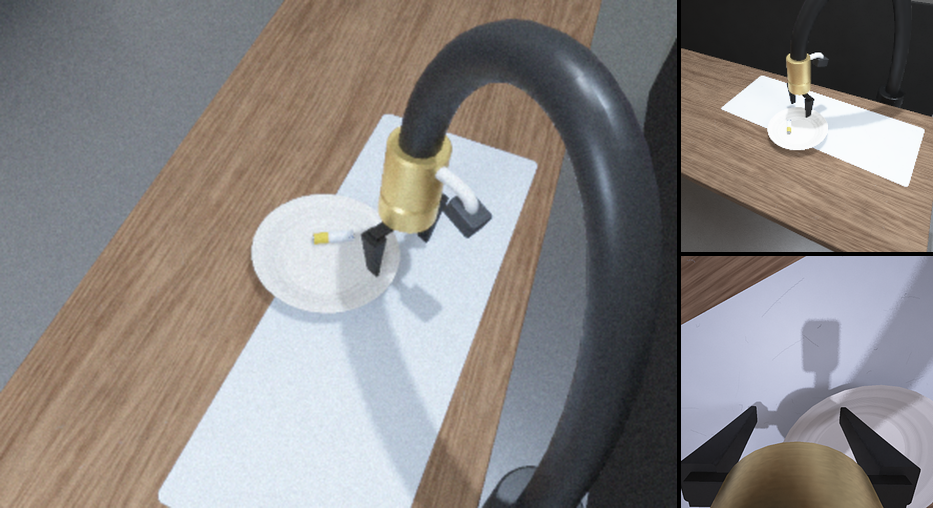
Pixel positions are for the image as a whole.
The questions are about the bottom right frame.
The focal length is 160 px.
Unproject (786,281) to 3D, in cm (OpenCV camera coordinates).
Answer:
(-1.8, -8.3, 12.9)

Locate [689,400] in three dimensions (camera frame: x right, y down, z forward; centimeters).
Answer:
(-12.0, 1.9, 15.1)

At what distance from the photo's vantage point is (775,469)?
0.047 meters

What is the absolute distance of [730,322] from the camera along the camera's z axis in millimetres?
134

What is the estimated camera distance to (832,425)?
164 millimetres

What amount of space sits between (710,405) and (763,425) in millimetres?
57

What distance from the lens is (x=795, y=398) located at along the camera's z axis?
0.158 m

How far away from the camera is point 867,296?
136mm

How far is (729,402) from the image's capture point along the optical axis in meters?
0.155

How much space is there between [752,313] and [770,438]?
0.127m

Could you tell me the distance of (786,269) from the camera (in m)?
0.126

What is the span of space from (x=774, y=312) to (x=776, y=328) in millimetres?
13

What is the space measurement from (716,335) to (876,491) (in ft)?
0.523

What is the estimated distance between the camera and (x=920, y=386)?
163 mm

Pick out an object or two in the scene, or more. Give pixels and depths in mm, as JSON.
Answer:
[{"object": "plate", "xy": [894, 423], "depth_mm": 167}]
